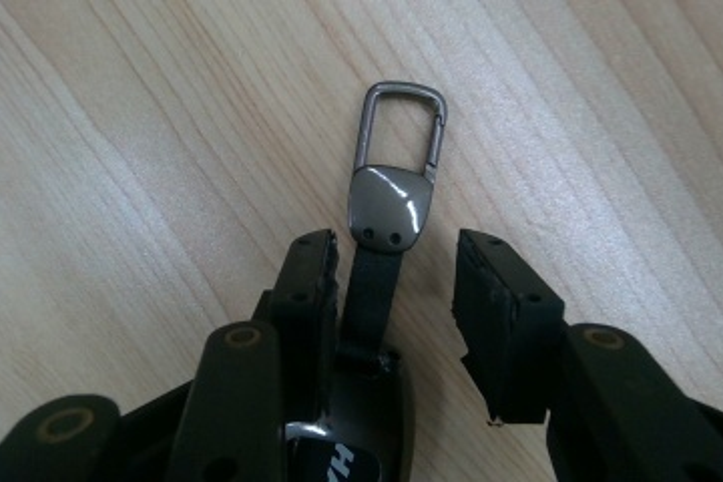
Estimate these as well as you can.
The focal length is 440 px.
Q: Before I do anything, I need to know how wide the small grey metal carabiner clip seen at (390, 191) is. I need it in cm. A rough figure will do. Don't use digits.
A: two centimetres
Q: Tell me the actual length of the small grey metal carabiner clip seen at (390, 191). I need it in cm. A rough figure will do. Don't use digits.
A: four centimetres
